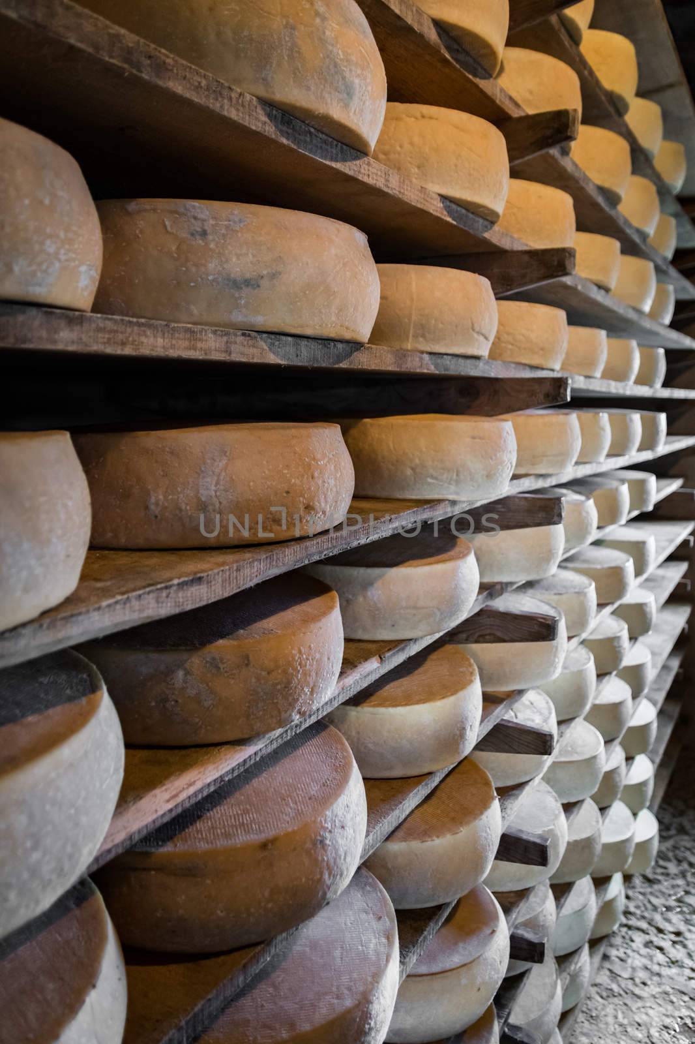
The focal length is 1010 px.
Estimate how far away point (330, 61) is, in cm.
118.6
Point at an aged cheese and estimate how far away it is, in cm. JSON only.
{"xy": [216, 485], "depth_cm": 119.0}
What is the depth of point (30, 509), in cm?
93.9
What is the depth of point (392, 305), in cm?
157.2
